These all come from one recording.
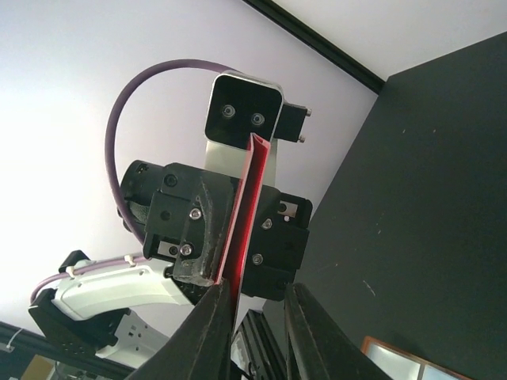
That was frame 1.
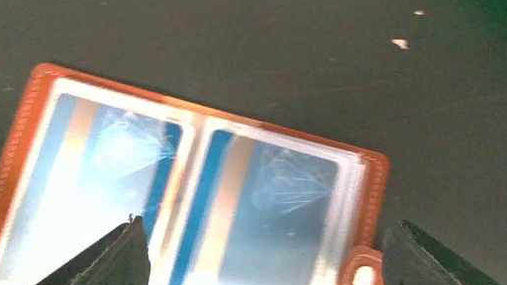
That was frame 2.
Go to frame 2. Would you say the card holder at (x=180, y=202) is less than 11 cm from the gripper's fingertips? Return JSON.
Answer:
{"result": true}
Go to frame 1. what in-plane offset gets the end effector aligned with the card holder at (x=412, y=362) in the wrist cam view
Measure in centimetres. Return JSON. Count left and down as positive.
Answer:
{"left_cm": -18.9, "down_cm": 27.4}
